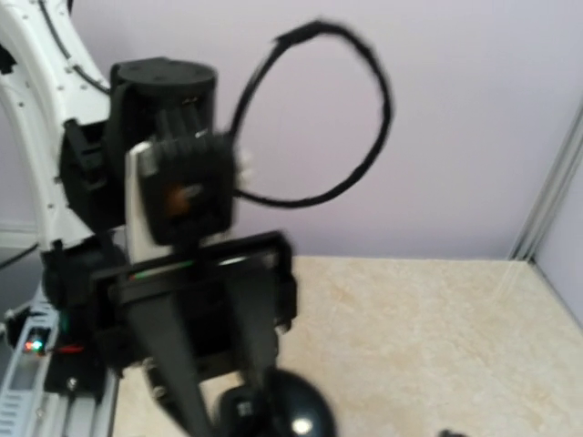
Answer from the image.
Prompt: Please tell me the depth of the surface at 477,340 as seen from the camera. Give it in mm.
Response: About 640 millimeters.

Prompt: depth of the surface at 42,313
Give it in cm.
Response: About 56.4 centimeters.

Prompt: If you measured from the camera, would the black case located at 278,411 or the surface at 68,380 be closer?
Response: The black case located at 278,411.

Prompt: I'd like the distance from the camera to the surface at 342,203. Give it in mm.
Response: About 776 millimeters.

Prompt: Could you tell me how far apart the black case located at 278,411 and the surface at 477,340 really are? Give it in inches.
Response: About 22.8 inches.

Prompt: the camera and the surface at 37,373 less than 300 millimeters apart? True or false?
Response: False.

